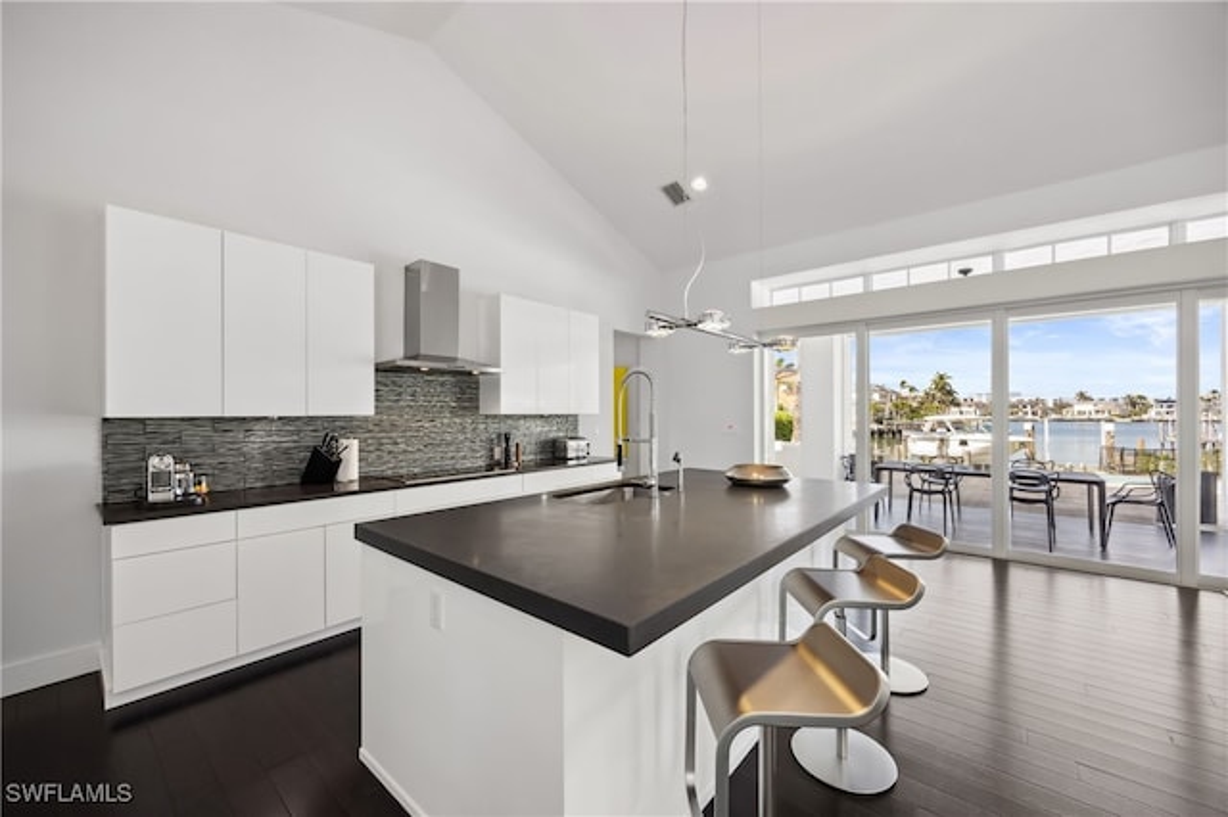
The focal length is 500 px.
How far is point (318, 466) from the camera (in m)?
3.242
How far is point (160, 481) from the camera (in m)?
2.494
